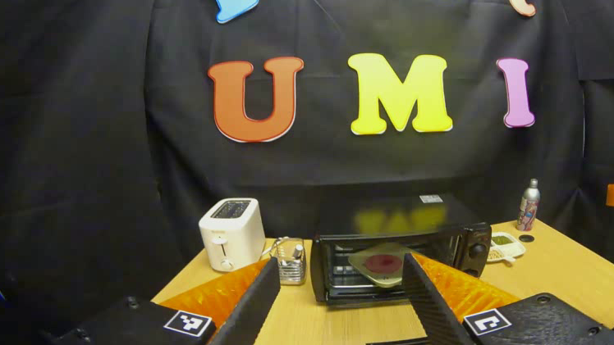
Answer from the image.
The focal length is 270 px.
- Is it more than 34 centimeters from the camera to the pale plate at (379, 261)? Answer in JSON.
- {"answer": true}
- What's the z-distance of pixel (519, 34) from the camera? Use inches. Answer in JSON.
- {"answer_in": 24.7}
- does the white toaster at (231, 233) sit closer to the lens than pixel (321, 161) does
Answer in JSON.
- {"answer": true}
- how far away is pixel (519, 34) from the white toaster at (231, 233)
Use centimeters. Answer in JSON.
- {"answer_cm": 123.5}
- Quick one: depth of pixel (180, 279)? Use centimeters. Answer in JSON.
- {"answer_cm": 54.0}
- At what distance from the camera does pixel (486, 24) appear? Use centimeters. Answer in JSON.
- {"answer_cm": 63.1}
